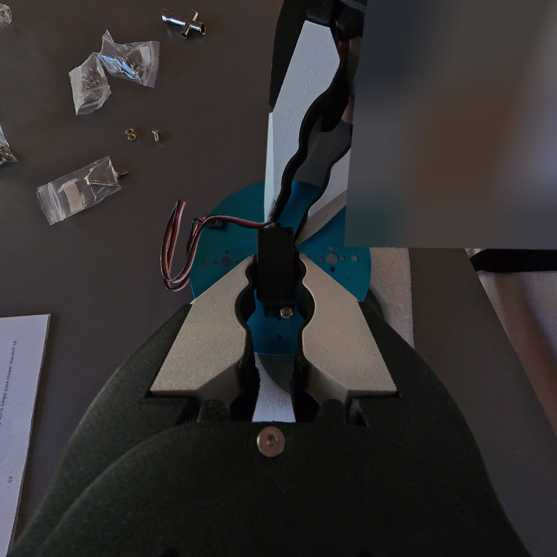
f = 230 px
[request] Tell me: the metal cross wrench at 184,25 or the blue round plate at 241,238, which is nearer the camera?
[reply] The blue round plate.
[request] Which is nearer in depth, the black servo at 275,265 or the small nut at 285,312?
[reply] The black servo.
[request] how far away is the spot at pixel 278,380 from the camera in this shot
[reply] 155 millimetres.
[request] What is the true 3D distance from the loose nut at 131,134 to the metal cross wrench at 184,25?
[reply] 133 millimetres.
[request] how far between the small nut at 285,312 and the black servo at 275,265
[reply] 38 millimetres.
